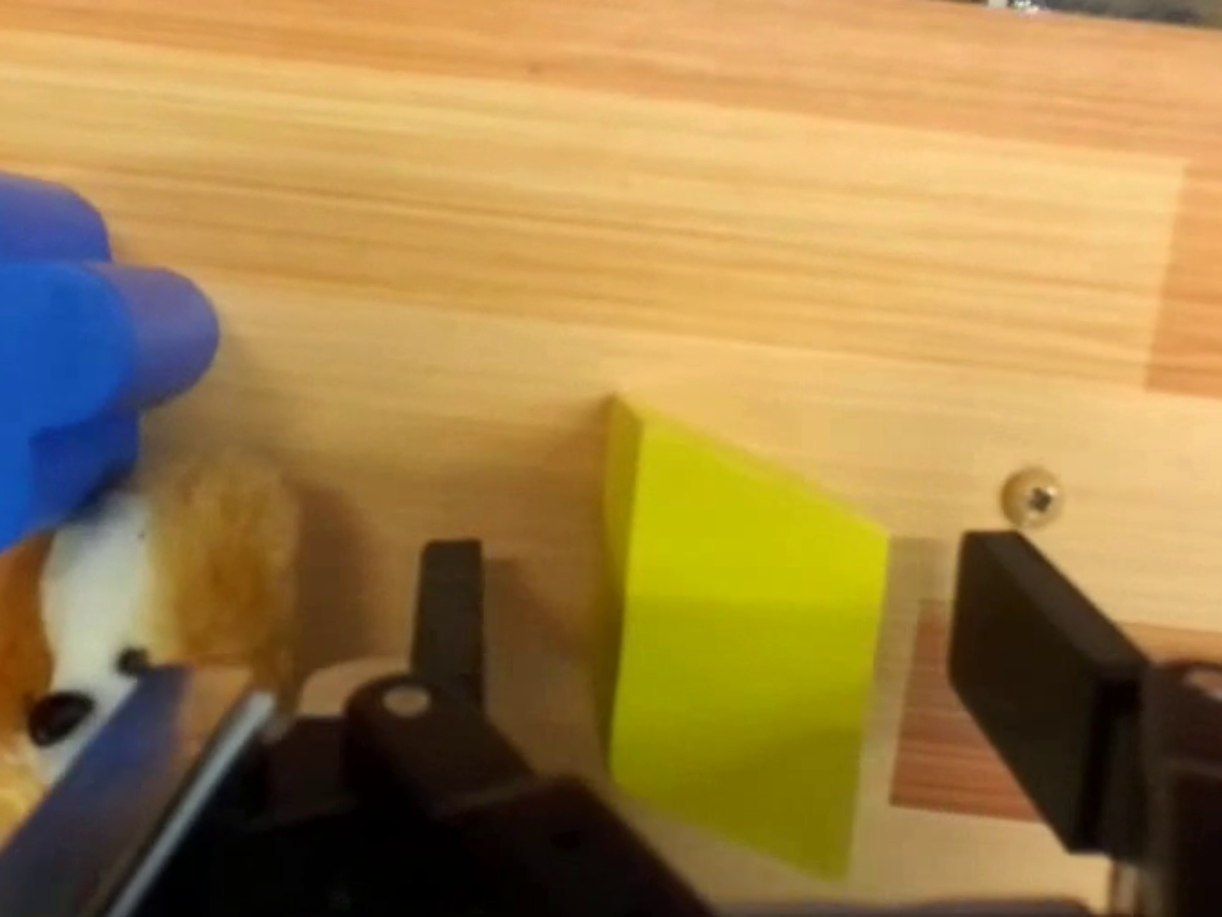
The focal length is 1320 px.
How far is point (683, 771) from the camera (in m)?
0.146
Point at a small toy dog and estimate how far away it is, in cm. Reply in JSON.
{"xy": [147, 589], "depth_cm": 15.6}
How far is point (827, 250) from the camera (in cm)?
18.1
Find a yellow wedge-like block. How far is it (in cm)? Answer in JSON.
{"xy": [749, 562], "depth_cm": 14.4}
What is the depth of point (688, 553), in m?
0.144
